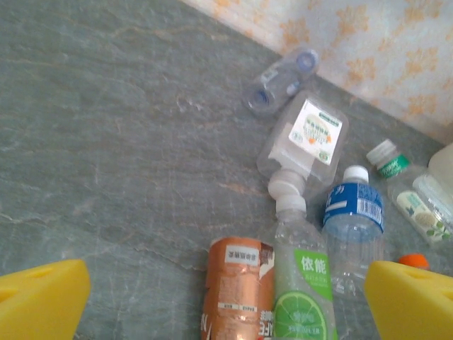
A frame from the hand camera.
With columns numbered from the right edge, is the column shift that would bring the lime-labelled bottle located at 304,283 to the centre positive or negative?
Positive.
Which vertical rule-of-thirds line is the lime-labelled bottle located at 304,283 farther from: right or left?
Left.
Between the copper-labelled bottle located at 239,290 and the blue-labelled bottle located at 354,219, which would min() with key set to pixel x return, the blue-labelled bottle located at 354,219 or the copper-labelled bottle located at 239,290?
The copper-labelled bottle.
